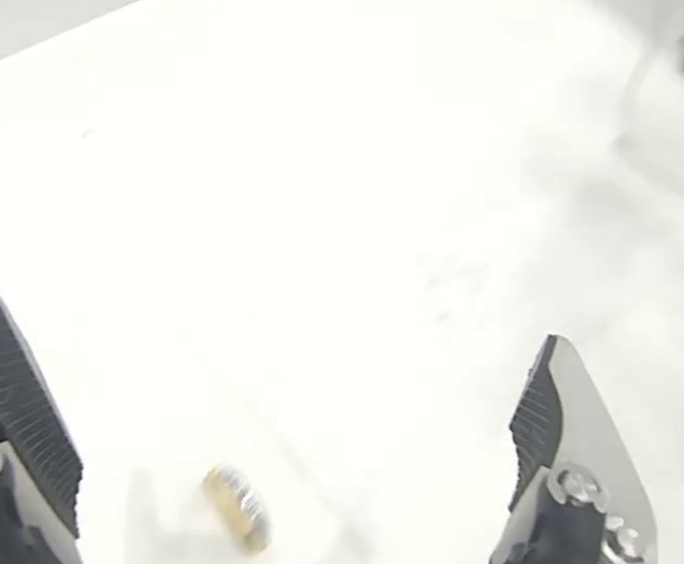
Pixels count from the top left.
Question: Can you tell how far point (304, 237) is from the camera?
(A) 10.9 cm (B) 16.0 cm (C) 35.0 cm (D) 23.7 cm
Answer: C

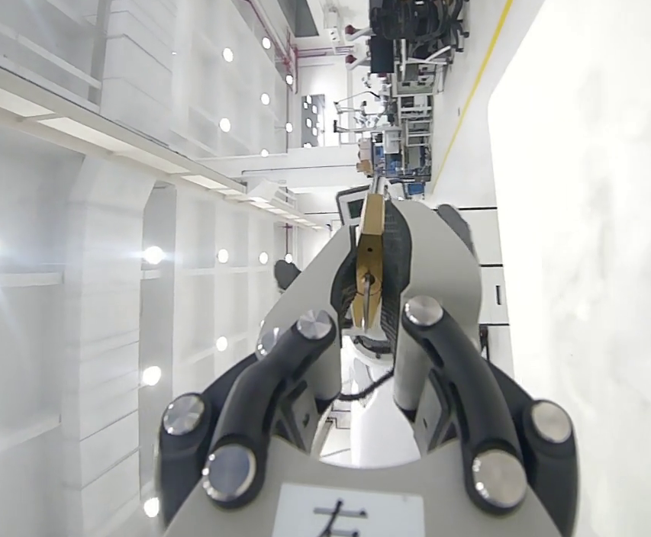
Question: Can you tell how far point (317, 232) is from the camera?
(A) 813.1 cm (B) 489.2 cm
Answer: A

